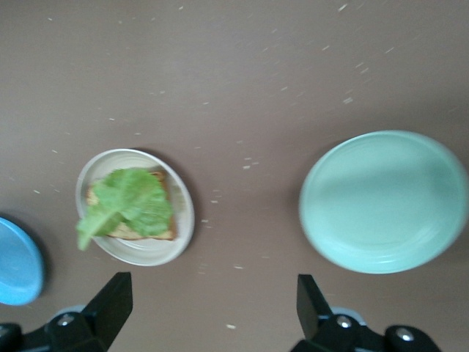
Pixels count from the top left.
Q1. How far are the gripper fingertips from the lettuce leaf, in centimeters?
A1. ~29.6 cm

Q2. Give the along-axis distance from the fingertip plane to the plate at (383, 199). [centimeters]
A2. ~21.9 cm

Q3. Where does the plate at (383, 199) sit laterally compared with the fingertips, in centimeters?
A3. right by 21.3 cm

